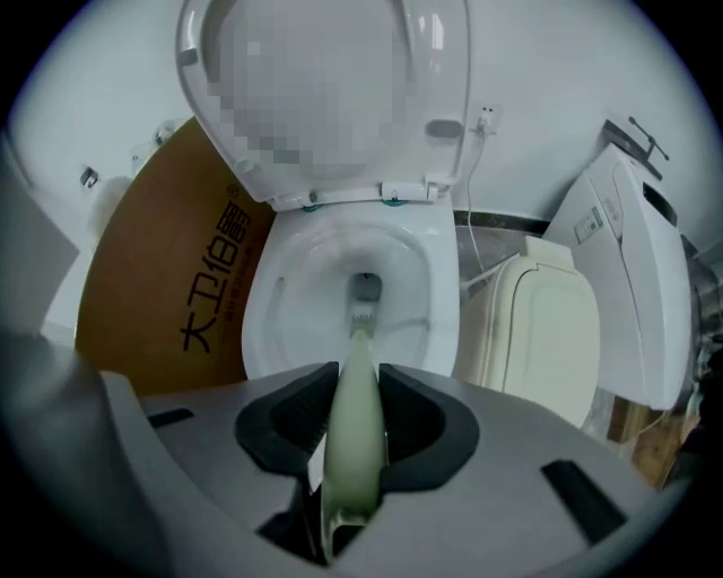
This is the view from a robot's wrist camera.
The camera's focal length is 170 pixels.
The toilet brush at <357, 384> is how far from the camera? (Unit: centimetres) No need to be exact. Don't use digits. ten centimetres
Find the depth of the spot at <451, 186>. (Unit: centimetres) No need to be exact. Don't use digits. twenty-one centimetres
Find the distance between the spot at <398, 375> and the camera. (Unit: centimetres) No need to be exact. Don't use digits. nine centimetres
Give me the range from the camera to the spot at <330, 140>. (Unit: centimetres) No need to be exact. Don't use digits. nineteen centimetres
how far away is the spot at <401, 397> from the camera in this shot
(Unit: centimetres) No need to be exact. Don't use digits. eight centimetres
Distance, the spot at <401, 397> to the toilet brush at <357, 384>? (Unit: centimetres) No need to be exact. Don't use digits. three centimetres
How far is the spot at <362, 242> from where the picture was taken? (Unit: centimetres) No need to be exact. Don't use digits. thirty-four centimetres
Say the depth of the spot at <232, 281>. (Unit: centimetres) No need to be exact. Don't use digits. thirty-five centimetres
